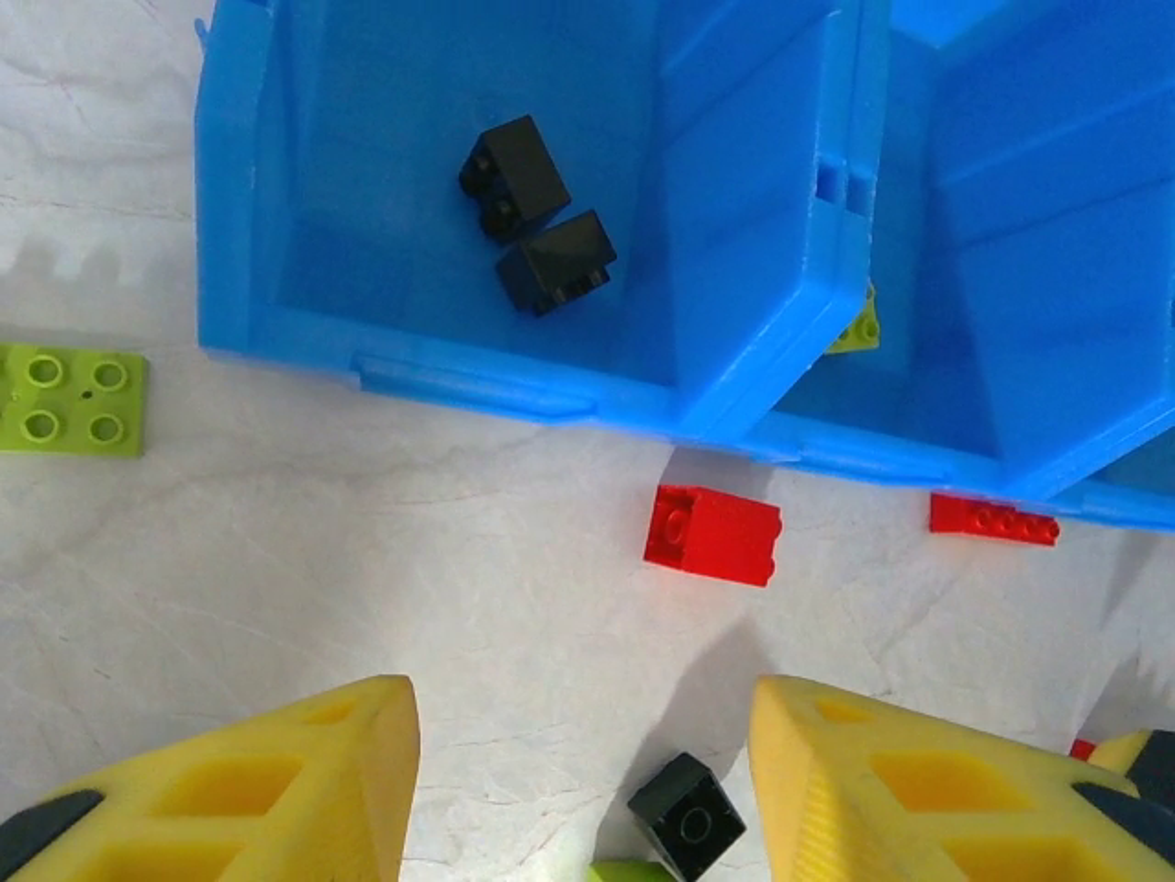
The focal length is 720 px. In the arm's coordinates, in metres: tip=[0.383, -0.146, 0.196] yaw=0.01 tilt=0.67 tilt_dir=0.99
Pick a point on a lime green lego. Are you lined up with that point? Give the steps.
Lime green lego: at (70, 399)
Going straight down, the gripper lands at: (378, 586)
Error right in the image: about -0.091 m
Error up in the image: about 0.059 m
Image right, in the arm's axes = (cos(yaw), sin(yaw)) = (cos(0.01), sin(0.01)) = (1.000, 0.010)
Image up, in the arm's axes = (-sin(yaw), cos(yaw)) = (-0.010, 1.000)
Move = error right * image right + error up * image up = -0.091 * (1.000, 0.010) + 0.059 * (-0.010, 1.000) = (-0.092, 0.058) m
Goal = tip + move = (0.383, -0.146) + (-0.092, 0.058) = (0.291, -0.088) m
Distance to move = sqrt((-0.092)^2 + 0.058^2) = 0.109 m
Lined up (within 0.02 m)? 0.109 >= 0.02, so no
